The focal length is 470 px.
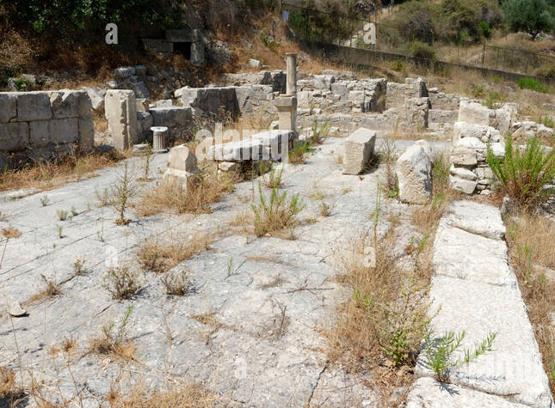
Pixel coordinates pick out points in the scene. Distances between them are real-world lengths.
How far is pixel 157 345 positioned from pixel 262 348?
626 millimetres

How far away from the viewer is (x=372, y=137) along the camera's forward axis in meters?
7.53

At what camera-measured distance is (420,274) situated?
12.1ft

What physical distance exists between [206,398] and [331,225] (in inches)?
114

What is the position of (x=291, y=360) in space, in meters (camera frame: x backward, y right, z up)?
(-2.72, 0.07, -0.89)

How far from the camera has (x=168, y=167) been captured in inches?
249

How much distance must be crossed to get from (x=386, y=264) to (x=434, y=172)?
3.03 metres

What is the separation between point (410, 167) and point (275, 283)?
274 cm

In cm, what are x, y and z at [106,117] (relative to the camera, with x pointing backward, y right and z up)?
(-1021, -389, 197)

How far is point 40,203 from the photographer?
5654mm

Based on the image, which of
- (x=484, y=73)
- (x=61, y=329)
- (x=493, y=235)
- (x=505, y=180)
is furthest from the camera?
(x=484, y=73)

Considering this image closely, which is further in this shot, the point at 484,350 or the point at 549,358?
the point at 549,358

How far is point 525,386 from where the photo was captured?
231 cm

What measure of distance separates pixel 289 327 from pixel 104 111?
966 cm

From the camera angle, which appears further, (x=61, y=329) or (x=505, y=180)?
(x=505, y=180)

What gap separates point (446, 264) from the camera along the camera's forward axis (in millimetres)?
3615

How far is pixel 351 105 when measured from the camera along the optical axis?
51.2ft

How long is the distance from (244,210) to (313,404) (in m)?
3.34

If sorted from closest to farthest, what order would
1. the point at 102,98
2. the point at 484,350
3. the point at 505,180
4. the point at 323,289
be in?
the point at 484,350, the point at 323,289, the point at 505,180, the point at 102,98

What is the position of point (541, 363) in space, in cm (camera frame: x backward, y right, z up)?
(-253, 133, -81)

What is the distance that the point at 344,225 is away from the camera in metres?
4.98

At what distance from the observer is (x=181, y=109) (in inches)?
400
